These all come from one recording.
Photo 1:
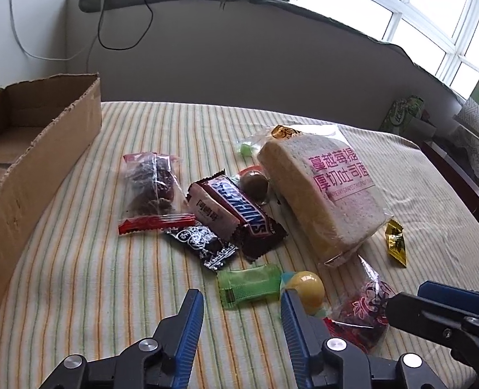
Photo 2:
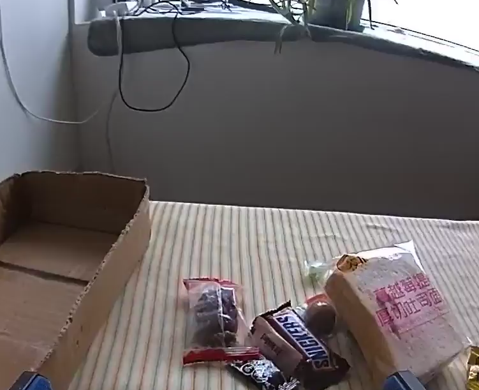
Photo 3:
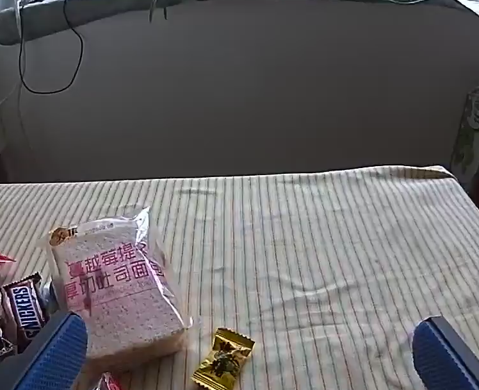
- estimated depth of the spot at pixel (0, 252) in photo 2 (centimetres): 34
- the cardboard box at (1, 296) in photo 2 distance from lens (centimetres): 30
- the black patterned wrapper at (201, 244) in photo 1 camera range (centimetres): 17
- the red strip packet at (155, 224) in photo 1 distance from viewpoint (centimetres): 17
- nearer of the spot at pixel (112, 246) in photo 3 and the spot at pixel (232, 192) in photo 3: spot at pixel (112, 246) in photo 3
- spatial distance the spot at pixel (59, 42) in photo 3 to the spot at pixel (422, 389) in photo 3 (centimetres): 83
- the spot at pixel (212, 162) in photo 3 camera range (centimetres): 87
